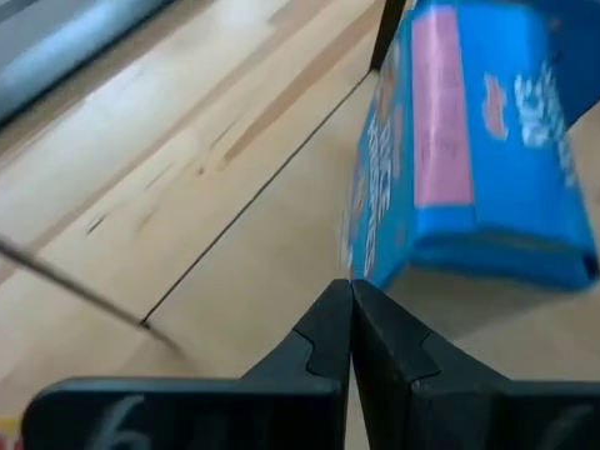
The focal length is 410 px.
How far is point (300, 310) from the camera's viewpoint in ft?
0.638

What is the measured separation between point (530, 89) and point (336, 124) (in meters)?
0.157

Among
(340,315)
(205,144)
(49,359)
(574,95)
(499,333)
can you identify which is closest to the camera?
(340,315)

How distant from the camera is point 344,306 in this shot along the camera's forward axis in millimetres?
85

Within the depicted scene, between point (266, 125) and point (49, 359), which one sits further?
point (266, 125)

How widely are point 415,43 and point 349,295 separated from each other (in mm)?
64

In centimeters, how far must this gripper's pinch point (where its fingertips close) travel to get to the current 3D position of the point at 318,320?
3.3

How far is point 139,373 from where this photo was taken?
224mm

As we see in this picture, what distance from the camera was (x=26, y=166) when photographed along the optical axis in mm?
273

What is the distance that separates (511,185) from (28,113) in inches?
12.70

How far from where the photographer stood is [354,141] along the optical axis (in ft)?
0.768

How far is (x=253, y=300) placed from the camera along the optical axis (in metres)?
0.196

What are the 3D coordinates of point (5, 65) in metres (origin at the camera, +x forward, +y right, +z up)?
(0.293, -0.208, 0.113)

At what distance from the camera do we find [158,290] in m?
0.243

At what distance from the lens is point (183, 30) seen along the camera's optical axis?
1.069ft

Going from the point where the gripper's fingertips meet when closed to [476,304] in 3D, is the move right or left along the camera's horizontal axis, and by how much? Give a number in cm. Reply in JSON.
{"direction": "right", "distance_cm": 3.1}

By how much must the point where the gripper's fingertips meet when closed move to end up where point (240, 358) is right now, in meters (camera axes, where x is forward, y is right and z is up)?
(0.076, -0.042, -0.041)

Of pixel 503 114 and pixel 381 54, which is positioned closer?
pixel 503 114

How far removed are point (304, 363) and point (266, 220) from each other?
6.05 inches

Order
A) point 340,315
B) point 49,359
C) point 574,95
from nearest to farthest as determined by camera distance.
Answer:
point 340,315 → point 574,95 → point 49,359

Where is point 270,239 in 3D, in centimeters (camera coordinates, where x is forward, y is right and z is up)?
(20.8, -1.5, -0.7)

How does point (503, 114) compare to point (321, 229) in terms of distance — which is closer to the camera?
point (503, 114)

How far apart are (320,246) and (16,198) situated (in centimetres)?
20.2

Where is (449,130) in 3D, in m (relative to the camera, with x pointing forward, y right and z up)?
(0.083, 0.031, 0.020)

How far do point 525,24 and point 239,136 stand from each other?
0.216 m

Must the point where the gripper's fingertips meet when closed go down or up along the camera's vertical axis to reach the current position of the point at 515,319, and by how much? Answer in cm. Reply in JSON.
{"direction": "down", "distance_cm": 2.7}

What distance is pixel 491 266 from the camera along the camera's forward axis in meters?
0.079
